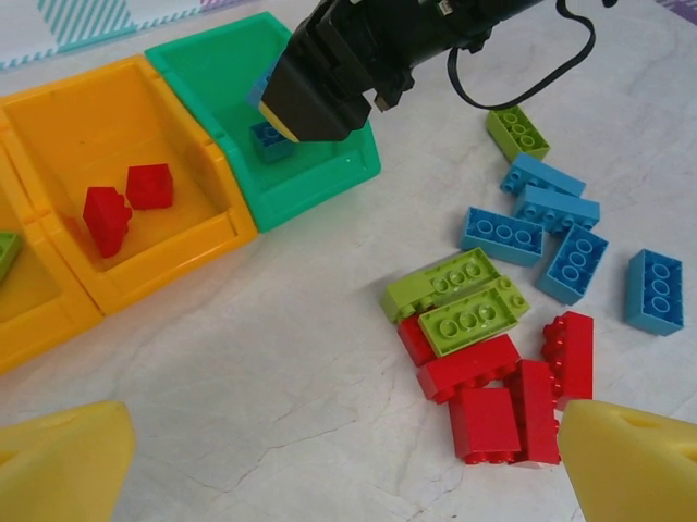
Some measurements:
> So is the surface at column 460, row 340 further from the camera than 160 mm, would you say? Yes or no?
Yes
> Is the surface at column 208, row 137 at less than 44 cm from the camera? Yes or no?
Yes
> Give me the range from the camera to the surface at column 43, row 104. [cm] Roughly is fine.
32
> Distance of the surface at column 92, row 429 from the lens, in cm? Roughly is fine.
8
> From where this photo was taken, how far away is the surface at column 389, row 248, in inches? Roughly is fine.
14
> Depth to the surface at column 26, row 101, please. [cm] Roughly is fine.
32
